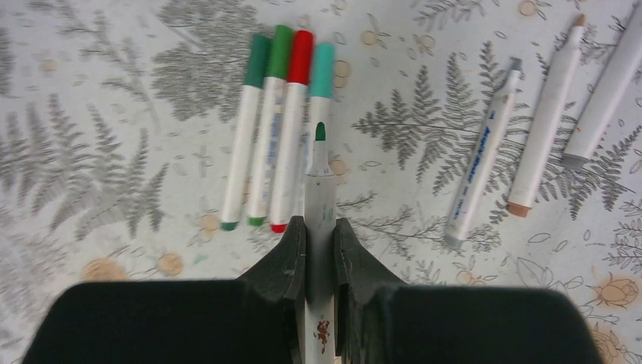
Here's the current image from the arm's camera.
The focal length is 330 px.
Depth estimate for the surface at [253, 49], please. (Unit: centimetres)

19.5 cm.

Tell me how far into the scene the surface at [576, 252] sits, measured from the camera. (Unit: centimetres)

19.3 cm.

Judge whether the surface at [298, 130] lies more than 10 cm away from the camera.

Yes.

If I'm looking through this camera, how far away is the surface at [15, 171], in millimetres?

238 mm.

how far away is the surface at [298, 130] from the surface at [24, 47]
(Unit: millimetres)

203 mm.

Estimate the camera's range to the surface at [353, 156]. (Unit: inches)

8.0 in.

